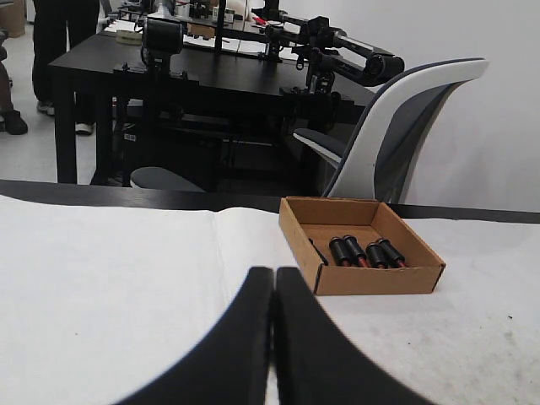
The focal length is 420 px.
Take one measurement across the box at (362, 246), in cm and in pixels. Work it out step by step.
Real size ≈ 16.6 cm
Endpoints: (290, 246), (429, 246)
Size in pixels = 429 - 290 = 139 px
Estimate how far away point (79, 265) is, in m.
0.422
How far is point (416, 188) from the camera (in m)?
1.425
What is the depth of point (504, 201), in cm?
107.6
